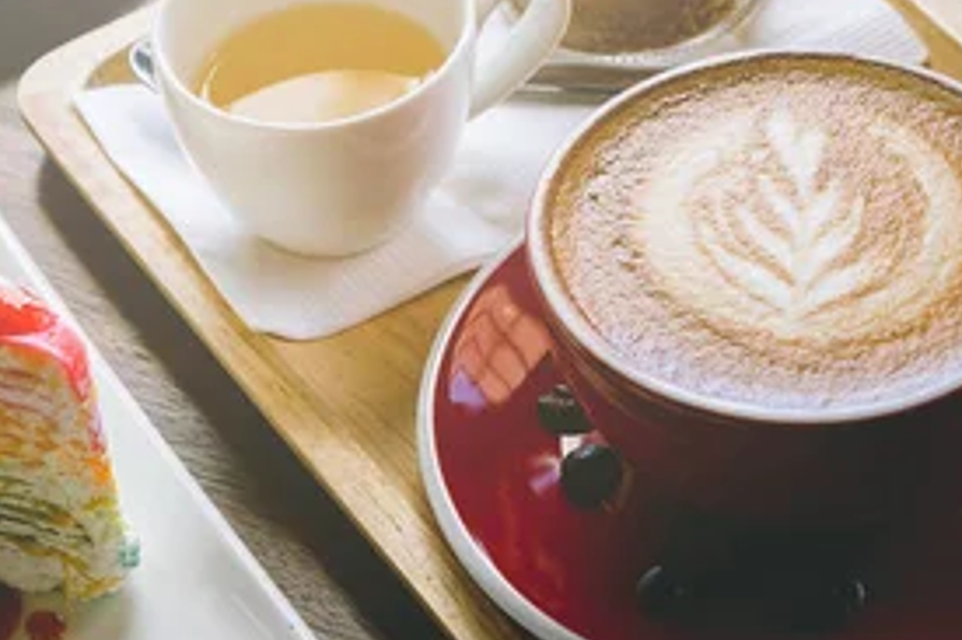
Between the red saucer at pixel (918, 585) and the spoon at pixel (526, 92), how much farther out is the latter? Roughly is fine. -> Roughly 13 cm.
In this photo, does pixel (701, 1) lie less than 30 cm from the point the shot was taken from? -> No.
How far off is pixel (215, 599) from whoever took this picture? Roughly is fine. -> Roughly 65 cm.
Tell me the distance from the camera to the red coffee cup at pixel (872, 438). Roughly is fine. -> Roughly 59 cm.
Say the depth of pixel (148, 225). Roughly is fine. -> Roughly 73 cm.
So how far away from us is pixel (757, 603) in this picture? Roughly is fine. -> Roughly 62 cm.
Measure the straight-line distance from pixel (148, 225) to the spoon at pixel (526, 92). Roughly is fine. -> Roughly 9 cm.
Measure the straight-line distance from the red coffee cup at pixel (872, 438) to the red saucer at pixel (918, 585). Roughly is fine. -> Roughly 4 cm.
